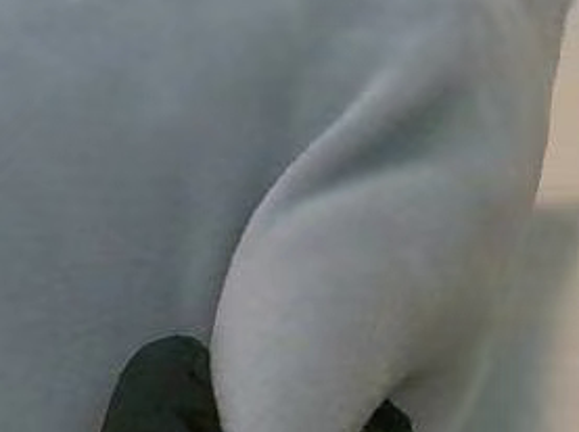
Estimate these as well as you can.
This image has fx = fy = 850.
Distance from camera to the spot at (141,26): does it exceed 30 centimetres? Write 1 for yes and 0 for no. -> 0
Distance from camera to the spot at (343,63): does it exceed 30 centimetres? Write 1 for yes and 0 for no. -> 0
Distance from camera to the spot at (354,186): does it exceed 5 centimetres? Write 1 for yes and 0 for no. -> 1
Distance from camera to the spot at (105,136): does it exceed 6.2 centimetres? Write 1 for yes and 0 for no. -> 1
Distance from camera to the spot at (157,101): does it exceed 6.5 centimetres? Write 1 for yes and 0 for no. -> 1
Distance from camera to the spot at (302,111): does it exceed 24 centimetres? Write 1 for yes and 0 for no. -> 0
